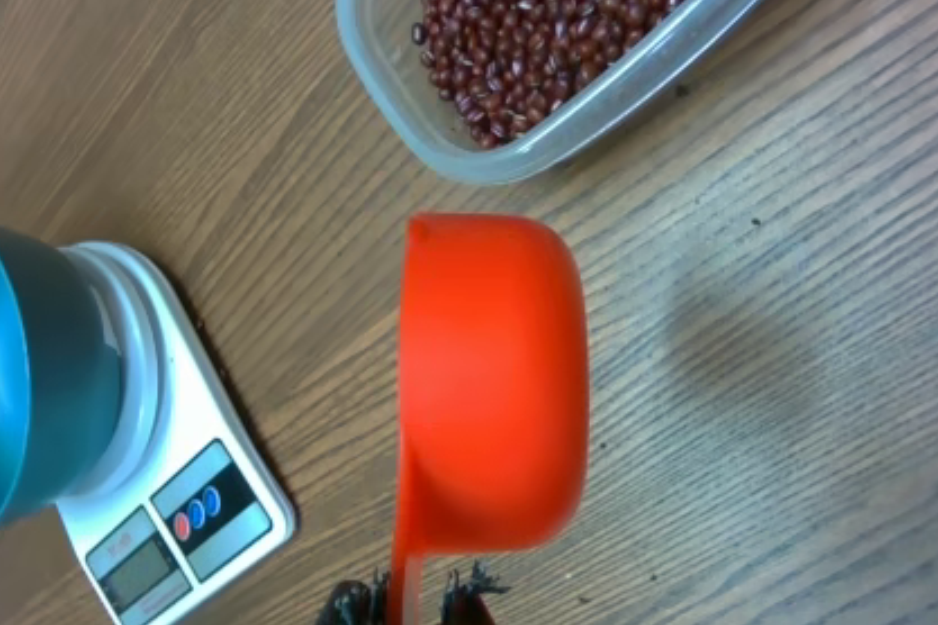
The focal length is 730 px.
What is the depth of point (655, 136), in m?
0.280
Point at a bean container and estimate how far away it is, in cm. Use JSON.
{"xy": [394, 7], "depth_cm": 27.3}
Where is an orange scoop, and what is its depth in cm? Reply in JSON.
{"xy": [493, 311], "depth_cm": 9.4}
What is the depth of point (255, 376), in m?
0.387
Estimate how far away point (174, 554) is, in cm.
39.8
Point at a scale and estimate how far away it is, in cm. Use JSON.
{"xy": [178, 515], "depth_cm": 39.2}
